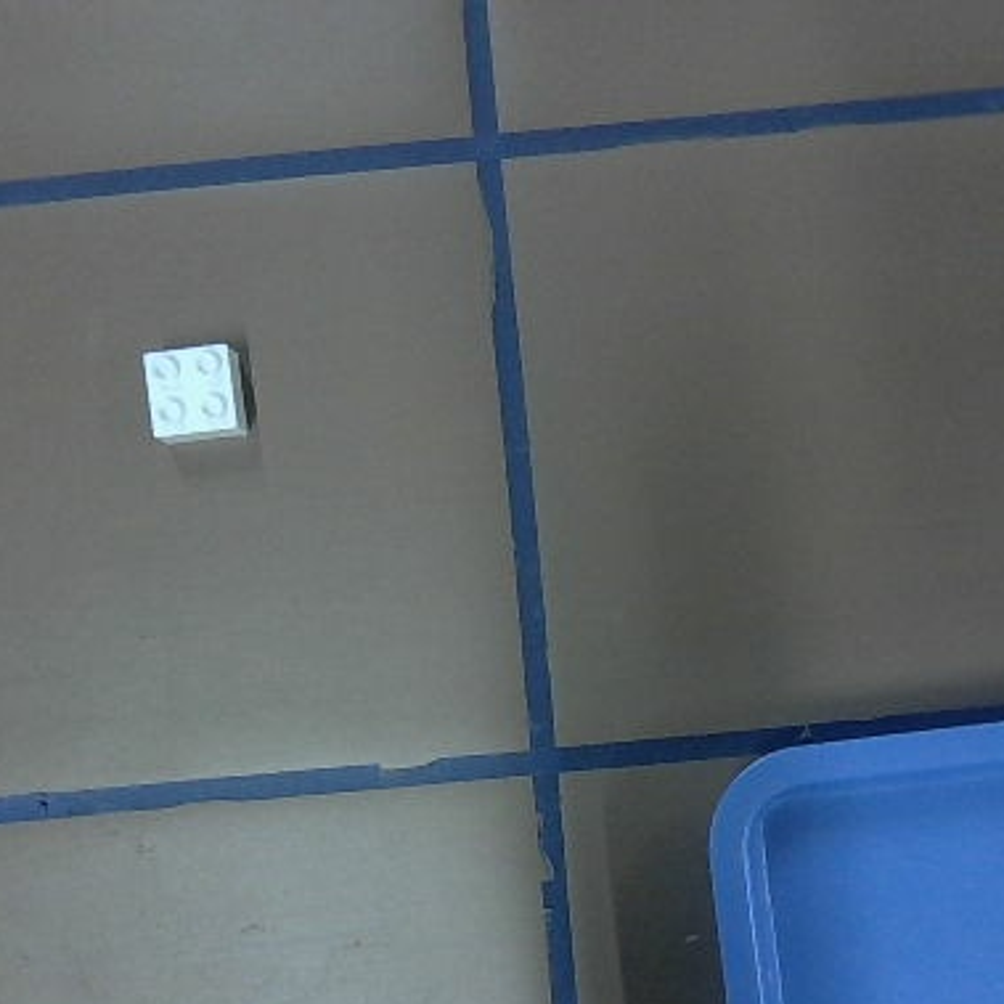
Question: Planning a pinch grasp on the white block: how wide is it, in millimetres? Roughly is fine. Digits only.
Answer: 33

